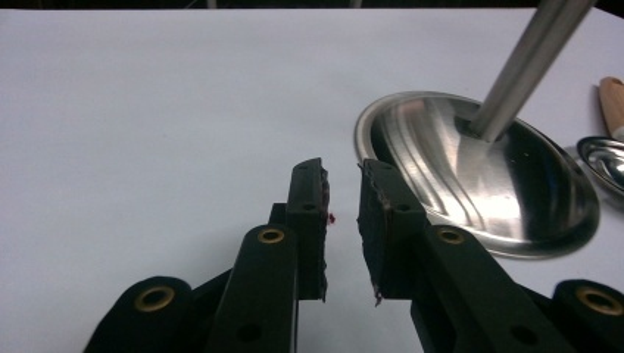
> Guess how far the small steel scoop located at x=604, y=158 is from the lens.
20.0 centimeters
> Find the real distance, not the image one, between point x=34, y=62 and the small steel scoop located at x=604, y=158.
38.1 centimeters
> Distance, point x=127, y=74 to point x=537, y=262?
27.2 centimeters
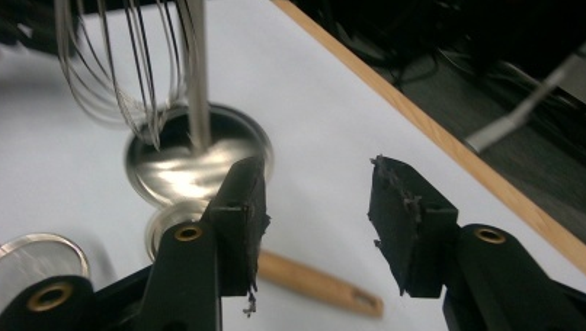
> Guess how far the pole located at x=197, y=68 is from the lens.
24.4 centimeters
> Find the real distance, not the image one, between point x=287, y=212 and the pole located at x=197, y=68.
15.2 centimeters
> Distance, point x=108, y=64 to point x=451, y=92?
164.1 centimeters
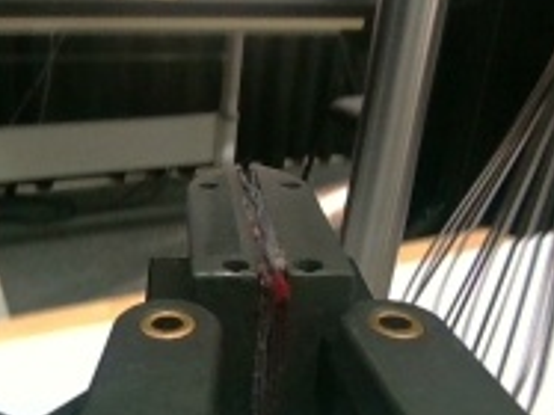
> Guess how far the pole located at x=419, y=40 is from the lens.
18.3 centimeters
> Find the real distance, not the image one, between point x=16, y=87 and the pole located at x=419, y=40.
180.4 centimeters
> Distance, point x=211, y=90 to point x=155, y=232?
50.1 centimeters
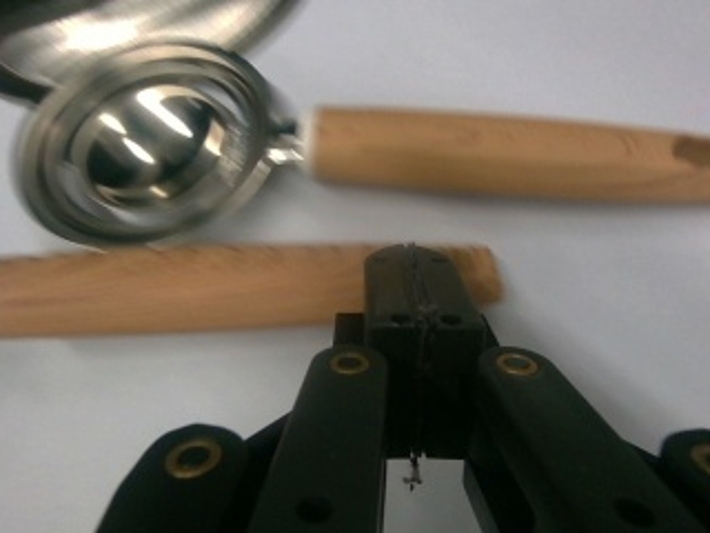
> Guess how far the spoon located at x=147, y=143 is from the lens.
13.7 centimeters
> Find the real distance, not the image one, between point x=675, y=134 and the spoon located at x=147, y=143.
14.1 centimeters
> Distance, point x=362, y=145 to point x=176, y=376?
7.6 centimeters
